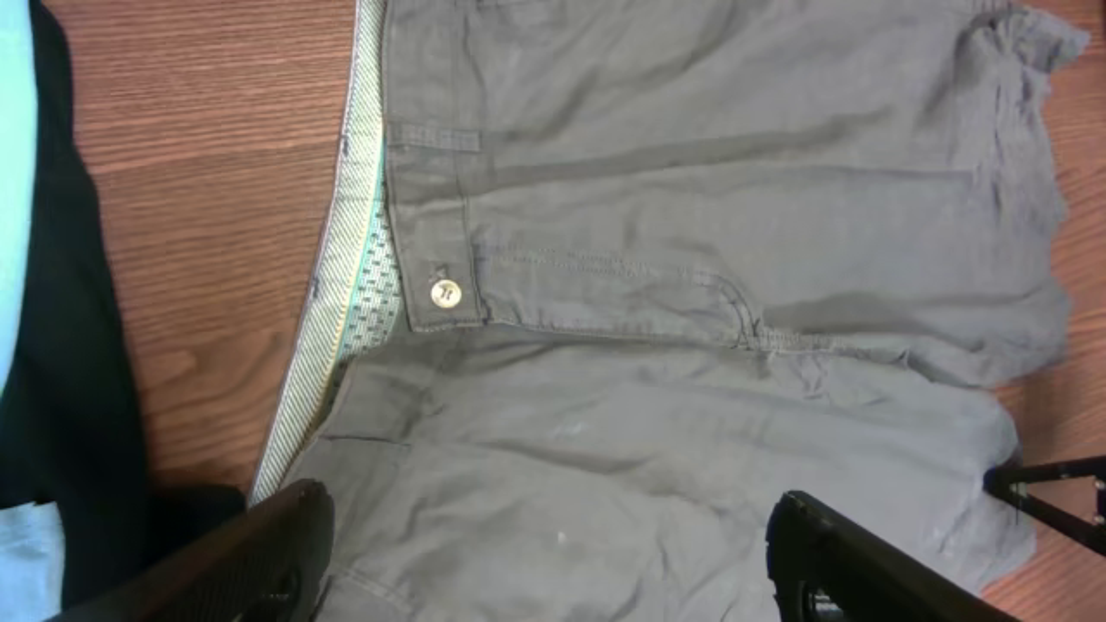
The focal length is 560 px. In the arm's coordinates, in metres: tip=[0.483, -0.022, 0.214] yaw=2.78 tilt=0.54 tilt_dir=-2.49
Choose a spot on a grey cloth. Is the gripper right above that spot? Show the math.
Grey cloth: at (723, 192)
Spot straight below the gripper: (430, 372)
Gap right in the picture ≈ 0.179 m
Gap up in the picture ≈ 0.109 m
Picture right, in the arm's axes = (cos(yaw), sin(yaw)) = (cos(2.78), sin(2.78)) = (-0.935, 0.354)
Picture up, in the arm's axes = (-sin(yaw), cos(yaw)) = (-0.354, -0.935)
Move = gap right × picture right + gap up × picture up = 0.179 × (-0.935, 0.354) + 0.109 × (-0.354, -0.935) = (-0.206, -0.039) m
Goal = tip + move = (0.483, -0.022) + (-0.206, -0.039) = (0.277, -0.061) m
Length of the move = √((-0.206)² + (-0.039)²) = 0.210 m
Lined up (within 0.02 m)? 0.210 ≥ 0.02, so no
